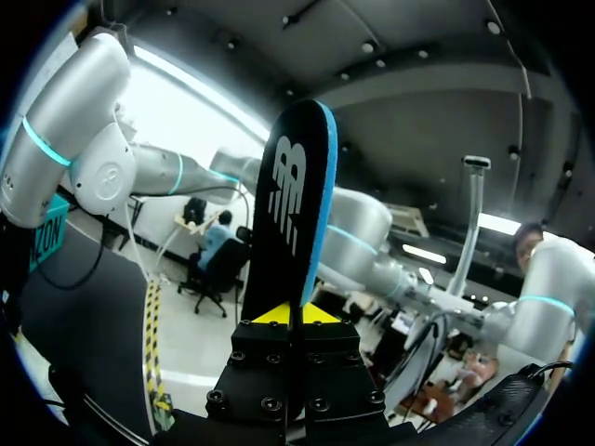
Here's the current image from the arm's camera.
[request] Depth of the spot at <374, 105> from the viewer (feet)? Round it. Format: JSON
[reply] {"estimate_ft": 7}
[request] Pick the farther one: the spot at <200, 290> or the spot at <426, 264>. Format: JSON
[reply] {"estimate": "spot at <426, 264>"}
[request] Depth estimate for the spot at <190, 121>, please. Use feet. Round it. Format: JSON
[reply] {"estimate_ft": 8}
[request] Work out how far the spot at <152, 121> is from the camera's viewpoint. Use feet. Round it. Format: JSON
[reply] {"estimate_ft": 6}
[request] Distance between the spot at <426, 264> and the spot at <152, 121> please
Use feet. Round it. Format: JSON
[reply] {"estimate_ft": 22}
[request] How far does the camera sit from the spot at <420, 131> (feet)? Round it. Format: JSON
[reply] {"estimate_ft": 7}
[request] What's the camera depth reading for the spot at <403, 319> (feet)? Round it. Format: JSON
[reply] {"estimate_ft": 7}
